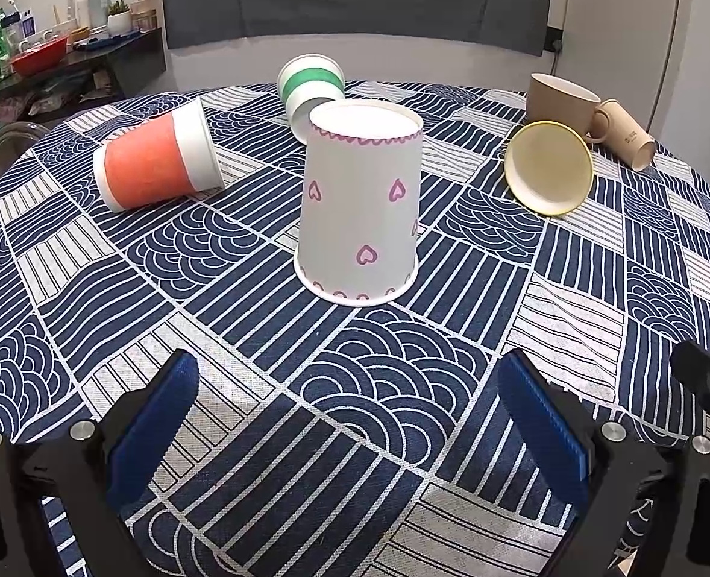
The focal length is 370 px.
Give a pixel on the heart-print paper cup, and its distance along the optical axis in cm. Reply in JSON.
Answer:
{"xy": [360, 212], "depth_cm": 16.2}

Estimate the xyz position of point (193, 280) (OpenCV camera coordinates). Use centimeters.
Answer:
(-9.4, -0.3, 20.2)

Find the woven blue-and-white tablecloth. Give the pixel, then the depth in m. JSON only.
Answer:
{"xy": [408, 399], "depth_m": 0.160}

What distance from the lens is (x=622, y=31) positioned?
623 mm

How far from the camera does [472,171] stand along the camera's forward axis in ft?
1.013

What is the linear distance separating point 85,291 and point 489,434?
23.3cm

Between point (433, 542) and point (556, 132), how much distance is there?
0.271m

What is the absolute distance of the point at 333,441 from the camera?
144 mm

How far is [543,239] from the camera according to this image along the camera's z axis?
244mm

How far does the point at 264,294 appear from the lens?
0.648ft

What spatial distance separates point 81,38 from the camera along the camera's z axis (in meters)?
0.623

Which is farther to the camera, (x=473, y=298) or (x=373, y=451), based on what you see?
(x=473, y=298)

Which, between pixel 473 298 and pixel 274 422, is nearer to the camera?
pixel 274 422

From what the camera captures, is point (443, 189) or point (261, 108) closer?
point (443, 189)

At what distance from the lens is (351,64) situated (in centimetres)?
91.0

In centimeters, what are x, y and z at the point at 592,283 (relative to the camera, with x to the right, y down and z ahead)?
(16.0, 0.0, 21.5)

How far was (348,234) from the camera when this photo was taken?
6.73 inches

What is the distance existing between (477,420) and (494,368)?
0.102 feet

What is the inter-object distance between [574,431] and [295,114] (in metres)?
0.307
